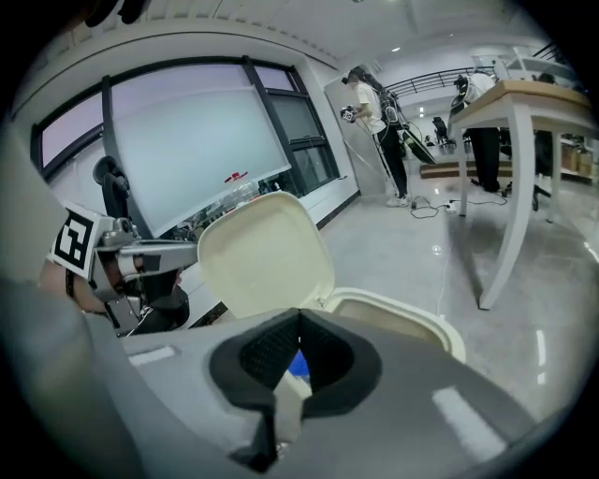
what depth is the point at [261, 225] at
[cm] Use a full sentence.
The estimated depth of the point at [261, 225] from the camera is 22.5cm.
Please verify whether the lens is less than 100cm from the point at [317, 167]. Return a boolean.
False
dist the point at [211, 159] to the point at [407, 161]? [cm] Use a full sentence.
The 3D distance between the point at [211, 159] and the point at [407, 161] comes to 304.5cm.
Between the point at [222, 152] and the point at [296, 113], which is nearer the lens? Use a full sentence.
Of the point at [296, 113] and the point at [222, 152], the shallower in depth is the point at [222, 152].
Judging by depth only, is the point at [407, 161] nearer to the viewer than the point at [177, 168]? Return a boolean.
False
